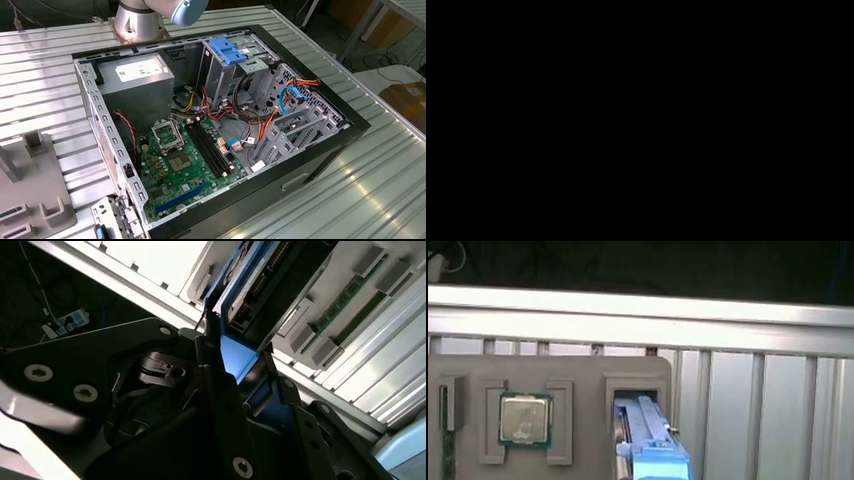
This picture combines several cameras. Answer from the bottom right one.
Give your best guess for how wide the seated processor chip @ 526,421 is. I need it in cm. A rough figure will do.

~4 cm

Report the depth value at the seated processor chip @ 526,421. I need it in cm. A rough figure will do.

~31 cm

